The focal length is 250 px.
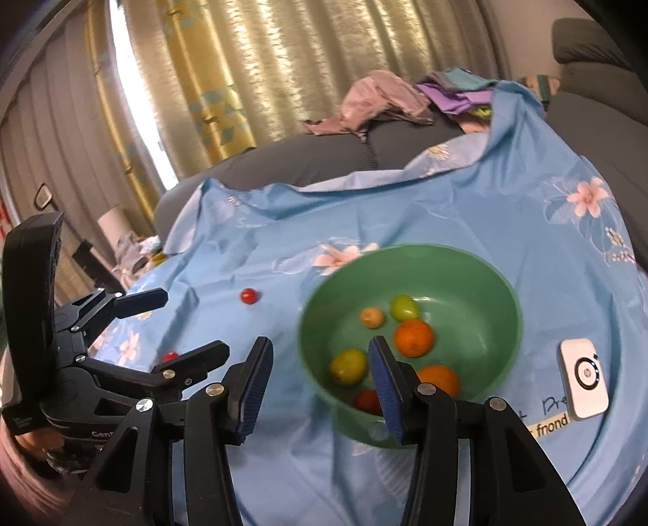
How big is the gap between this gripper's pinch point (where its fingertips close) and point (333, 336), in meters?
0.15

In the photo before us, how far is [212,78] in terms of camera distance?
0.76 m

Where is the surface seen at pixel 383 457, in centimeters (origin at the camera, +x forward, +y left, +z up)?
(16.9, -5.2, -15.4)

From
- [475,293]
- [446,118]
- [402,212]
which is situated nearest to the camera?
[475,293]

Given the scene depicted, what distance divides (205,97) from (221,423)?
3.958 feet

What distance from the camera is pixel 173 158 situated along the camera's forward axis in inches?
35.96

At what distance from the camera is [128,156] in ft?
2.88

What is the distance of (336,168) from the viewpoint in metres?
0.62

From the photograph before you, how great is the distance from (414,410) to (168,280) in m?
0.64

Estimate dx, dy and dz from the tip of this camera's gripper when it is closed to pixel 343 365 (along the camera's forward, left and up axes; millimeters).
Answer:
(98, -19, -47)

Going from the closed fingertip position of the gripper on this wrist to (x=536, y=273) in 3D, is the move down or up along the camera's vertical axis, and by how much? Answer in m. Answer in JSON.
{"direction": "up", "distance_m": 0.043}

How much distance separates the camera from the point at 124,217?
994 millimetres

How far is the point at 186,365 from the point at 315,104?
3.592ft

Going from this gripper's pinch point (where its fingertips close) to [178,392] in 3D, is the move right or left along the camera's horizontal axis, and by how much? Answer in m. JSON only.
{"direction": "left", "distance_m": 0.076}

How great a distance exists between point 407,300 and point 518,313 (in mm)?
133

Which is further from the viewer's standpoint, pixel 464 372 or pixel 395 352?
pixel 395 352

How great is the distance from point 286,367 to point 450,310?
8.04 inches

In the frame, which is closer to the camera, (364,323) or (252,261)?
(364,323)

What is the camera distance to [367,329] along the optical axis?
290 millimetres

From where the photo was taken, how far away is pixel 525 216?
374 mm

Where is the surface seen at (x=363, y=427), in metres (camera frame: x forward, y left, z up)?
(0.138, -0.026, -0.096)

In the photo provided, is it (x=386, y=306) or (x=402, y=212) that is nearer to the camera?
(x=386, y=306)

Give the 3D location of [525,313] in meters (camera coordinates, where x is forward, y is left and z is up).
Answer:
(0.228, -0.247, -0.043)

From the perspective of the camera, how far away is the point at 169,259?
693mm

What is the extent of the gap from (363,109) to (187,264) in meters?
0.63

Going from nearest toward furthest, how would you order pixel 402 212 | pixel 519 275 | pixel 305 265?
pixel 519 275, pixel 305 265, pixel 402 212

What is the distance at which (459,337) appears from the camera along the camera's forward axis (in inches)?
9.15
